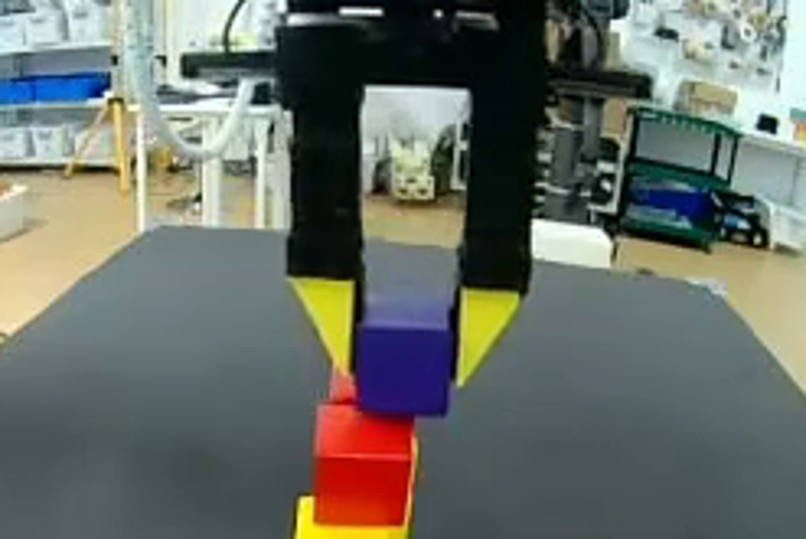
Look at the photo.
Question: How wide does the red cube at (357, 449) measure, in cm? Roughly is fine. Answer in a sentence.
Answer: Measured across, the red cube at (357, 449) comes to 3 cm.

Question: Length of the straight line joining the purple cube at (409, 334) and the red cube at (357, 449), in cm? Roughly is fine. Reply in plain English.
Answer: Straight-line distance, the purple cube at (409, 334) to the red cube at (357, 449): 4 cm.

